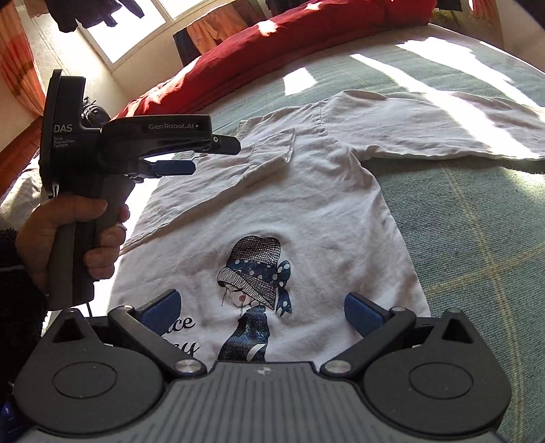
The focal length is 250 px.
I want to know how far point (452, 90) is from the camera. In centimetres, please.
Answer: roughly 23.1 cm
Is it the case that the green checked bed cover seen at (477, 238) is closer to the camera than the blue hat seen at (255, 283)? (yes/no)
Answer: yes
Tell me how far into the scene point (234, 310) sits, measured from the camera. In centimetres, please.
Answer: roughly 18.9 cm
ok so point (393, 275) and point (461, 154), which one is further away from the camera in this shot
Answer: point (461, 154)
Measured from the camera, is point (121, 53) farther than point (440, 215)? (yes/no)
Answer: yes
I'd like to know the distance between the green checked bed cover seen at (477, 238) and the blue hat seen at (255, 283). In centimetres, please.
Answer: roughly 16.9 cm
